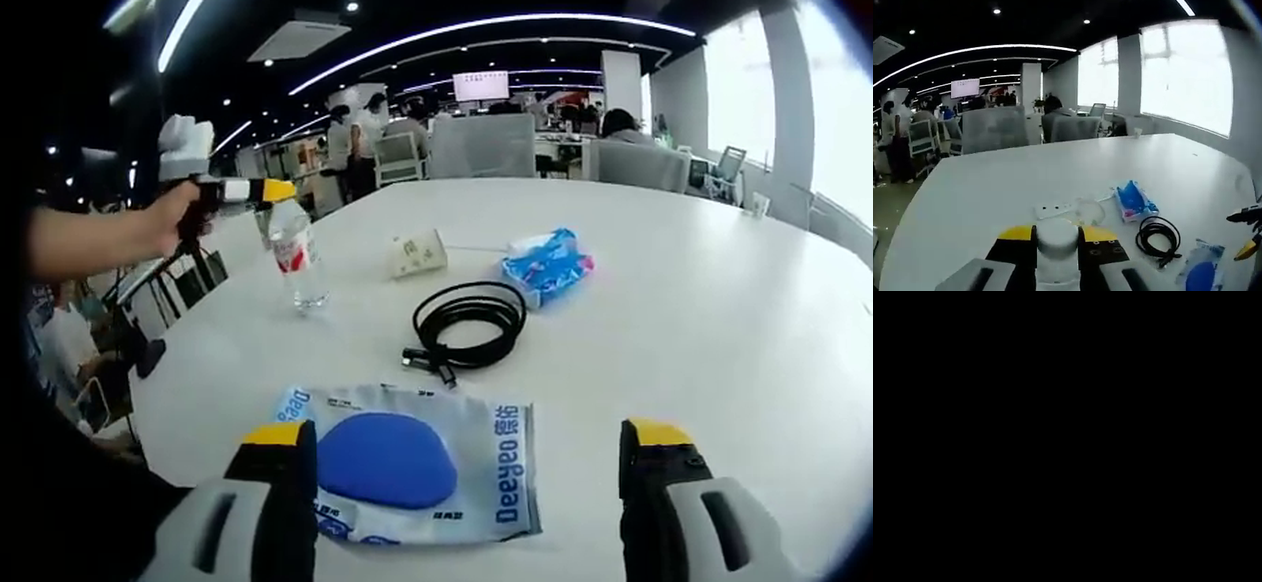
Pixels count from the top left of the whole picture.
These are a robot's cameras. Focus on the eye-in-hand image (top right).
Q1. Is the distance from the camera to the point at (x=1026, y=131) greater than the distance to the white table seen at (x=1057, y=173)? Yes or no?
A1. yes

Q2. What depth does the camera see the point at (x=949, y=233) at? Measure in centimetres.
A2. Roughly 24.3 centimetres from the viewpoint.

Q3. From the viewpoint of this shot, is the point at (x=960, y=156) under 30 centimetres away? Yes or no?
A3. no

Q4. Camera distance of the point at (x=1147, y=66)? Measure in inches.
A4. Maybe 98.3 inches.

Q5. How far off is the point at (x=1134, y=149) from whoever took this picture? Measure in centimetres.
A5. 88.8 centimetres or so.

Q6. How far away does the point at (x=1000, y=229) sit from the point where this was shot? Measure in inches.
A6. 11.6 inches.

